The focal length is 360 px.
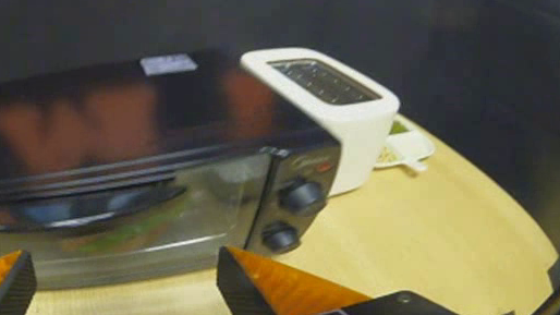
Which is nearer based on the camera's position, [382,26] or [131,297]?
[131,297]

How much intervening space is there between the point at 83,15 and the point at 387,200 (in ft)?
1.976

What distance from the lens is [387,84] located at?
39.83 inches

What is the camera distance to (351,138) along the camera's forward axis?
0.411 m

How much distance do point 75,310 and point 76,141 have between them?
0.644ft

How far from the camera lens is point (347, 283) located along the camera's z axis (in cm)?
36.9

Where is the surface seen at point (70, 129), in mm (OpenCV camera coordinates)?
(-153, -24, 229)

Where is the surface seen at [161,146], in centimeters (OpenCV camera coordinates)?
(-7.8, -0.8, 22.7)

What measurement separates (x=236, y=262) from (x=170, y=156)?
0.352 ft

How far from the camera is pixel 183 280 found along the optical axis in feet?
1.097

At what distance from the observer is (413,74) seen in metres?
1.064

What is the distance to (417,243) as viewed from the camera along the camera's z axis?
1.426 feet

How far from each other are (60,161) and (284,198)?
0.553 feet

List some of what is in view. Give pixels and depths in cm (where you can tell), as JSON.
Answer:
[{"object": "wooden counter", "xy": [452, 241]}, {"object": "toaster oven", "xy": [93, 185], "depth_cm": 18.7}]

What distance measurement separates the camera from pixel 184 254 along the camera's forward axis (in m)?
0.298

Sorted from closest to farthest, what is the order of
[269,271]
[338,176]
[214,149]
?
[269,271]
[214,149]
[338,176]

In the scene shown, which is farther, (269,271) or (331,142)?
(331,142)

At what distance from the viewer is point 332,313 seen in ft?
0.310
